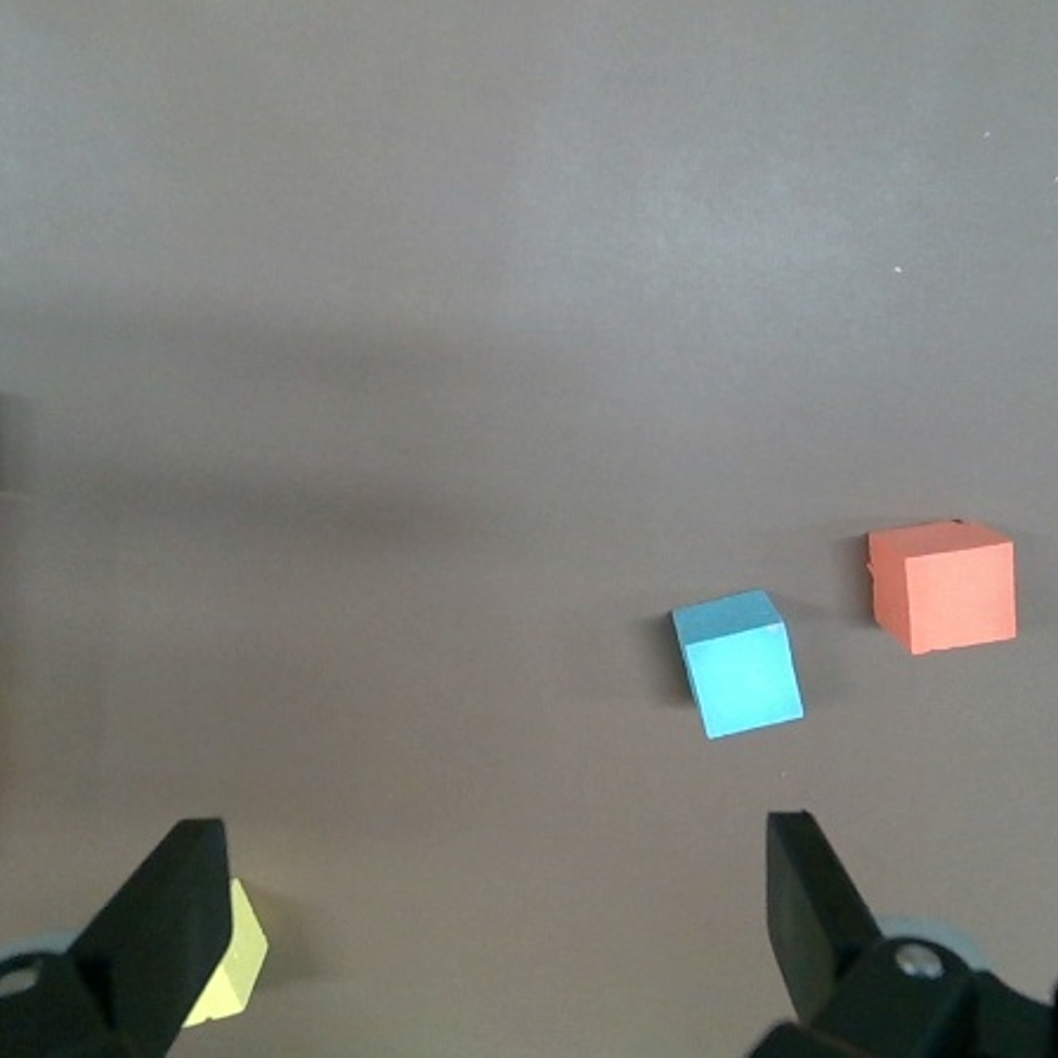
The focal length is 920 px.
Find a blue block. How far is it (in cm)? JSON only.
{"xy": [735, 645], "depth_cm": 52.0}
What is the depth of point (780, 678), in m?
0.525
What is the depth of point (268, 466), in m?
0.552
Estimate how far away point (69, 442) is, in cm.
54.6
